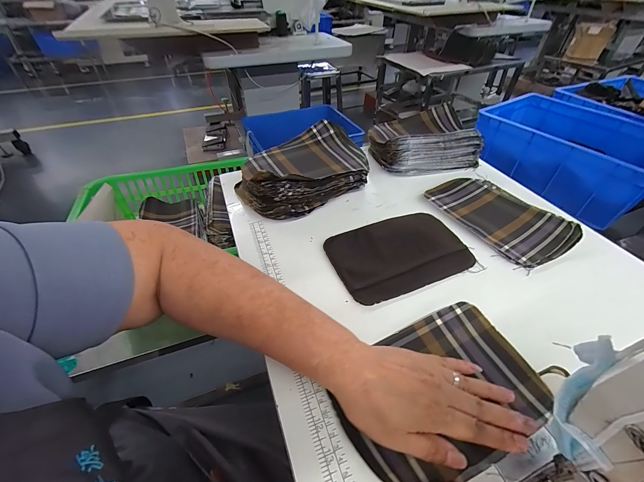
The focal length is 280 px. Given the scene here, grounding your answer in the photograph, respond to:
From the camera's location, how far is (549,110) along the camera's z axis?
3.661ft

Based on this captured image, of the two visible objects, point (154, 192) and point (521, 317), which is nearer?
point (521, 317)

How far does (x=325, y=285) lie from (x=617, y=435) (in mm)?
275

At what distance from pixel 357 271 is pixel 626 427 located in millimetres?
272

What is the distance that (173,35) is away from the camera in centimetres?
116.8

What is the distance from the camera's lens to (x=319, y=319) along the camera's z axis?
0.882ft

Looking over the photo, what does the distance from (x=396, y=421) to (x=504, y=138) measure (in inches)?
41.68

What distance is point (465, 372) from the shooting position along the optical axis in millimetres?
286

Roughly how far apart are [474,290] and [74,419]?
0.42 meters

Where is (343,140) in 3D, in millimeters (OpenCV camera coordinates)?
(41, -191, 538)

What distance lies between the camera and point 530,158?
36.68 inches

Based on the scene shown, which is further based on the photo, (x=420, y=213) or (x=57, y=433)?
(x=420, y=213)

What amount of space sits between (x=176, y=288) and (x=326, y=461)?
0.666 ft

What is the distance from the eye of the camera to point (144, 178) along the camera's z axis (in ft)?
2.55

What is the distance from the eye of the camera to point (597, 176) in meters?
0.81

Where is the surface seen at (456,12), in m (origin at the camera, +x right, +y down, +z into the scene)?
(0.886, -1.507, 1.866)

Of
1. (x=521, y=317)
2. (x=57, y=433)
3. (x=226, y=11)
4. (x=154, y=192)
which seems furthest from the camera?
(x=226, y=11)

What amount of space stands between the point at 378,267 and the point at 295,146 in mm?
294

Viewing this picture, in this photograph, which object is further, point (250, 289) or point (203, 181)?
point (203, 181)

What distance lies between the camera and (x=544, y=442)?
9.92 inches

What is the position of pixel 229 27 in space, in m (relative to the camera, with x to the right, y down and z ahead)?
(-0.386, -0.888, 1.180)

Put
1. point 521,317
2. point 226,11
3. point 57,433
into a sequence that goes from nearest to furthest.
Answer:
point 57,433, point 521,317, point 226,11

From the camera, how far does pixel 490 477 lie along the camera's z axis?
0.772ft
